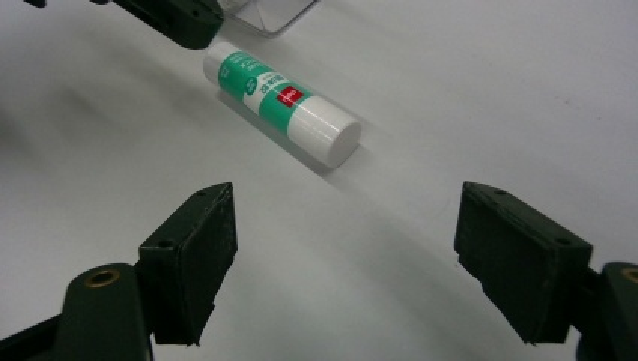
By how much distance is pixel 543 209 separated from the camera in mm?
139

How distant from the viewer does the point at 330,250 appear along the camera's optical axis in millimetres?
145

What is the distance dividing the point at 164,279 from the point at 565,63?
0.685 ft

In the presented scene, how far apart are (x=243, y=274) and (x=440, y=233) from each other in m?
0.089

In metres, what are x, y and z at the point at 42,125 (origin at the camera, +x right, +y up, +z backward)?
(-0.178, 0.036, -0.210)

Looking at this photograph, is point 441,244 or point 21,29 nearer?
point 441,244

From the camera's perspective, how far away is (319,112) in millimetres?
150

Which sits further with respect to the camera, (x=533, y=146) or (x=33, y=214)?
(x=33, y=214)

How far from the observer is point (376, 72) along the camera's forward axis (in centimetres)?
18.7

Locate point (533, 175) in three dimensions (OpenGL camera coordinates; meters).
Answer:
(0.097, 0.003, -0.146)

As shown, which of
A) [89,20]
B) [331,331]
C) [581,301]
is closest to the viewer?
[581,301]

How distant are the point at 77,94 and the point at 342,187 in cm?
19.4

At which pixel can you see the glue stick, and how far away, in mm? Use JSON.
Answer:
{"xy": [282, 103], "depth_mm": 155}

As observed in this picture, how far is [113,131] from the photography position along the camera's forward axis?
0.197 meters

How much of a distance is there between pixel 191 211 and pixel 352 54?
0.496 ft

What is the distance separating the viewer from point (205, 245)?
0.256 ft

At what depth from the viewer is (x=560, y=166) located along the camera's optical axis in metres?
0.146

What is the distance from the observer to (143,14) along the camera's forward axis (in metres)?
0.141
